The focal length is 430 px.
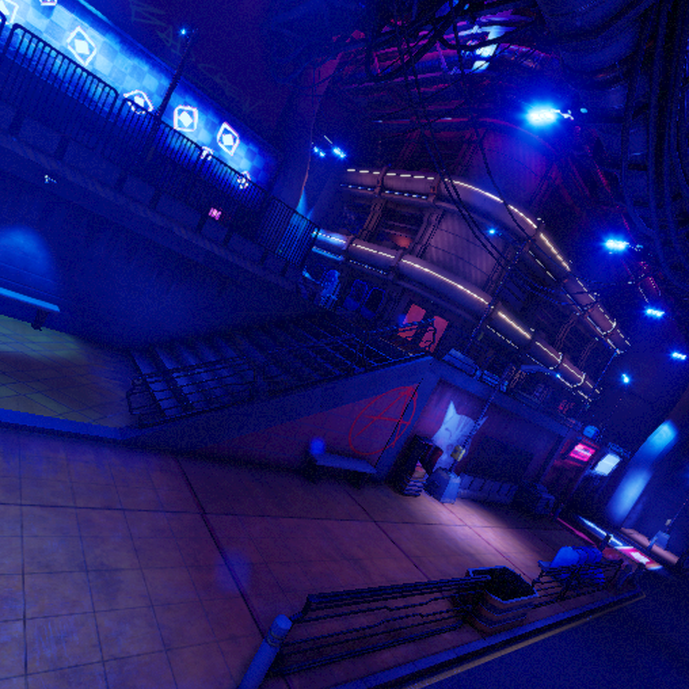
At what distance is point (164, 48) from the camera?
1899 centimetres

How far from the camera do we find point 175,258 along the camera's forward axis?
587 inches

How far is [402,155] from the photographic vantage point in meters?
28.1

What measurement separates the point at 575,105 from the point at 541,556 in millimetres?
14376

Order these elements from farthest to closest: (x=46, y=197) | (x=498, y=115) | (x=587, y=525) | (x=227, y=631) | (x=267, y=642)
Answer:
(x=587, y=525) → (x=498, y=115) → (x=46, y=197) → (x=227, y=631) → (x=267, y=642)

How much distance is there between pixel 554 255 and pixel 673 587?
62.0 ft

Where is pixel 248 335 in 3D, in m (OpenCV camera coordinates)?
(-3.60, -0.27, 16.87)

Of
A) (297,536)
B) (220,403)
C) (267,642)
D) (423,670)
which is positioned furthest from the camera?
(220,403)

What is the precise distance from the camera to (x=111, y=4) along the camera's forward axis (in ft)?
58.1

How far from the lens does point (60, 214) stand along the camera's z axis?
507 inches

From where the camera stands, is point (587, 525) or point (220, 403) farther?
point (587, 525)

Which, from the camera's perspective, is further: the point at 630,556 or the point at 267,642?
the point at 630,556

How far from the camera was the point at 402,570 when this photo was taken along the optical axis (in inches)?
378

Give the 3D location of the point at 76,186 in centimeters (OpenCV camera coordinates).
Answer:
(-741, -433, 1284)

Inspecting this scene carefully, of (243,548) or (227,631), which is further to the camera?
(243,548)

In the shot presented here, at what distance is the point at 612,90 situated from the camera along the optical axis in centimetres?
791

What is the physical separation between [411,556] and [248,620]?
17.8 ft

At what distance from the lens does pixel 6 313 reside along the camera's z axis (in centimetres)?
1293

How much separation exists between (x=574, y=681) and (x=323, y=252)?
2599 centimetres

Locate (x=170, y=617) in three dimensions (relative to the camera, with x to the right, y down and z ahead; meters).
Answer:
(-2.30, 3.64, 5.64)

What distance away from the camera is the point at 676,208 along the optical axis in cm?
1034

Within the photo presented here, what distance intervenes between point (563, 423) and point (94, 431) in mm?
21204

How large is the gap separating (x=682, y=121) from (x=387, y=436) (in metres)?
10.5
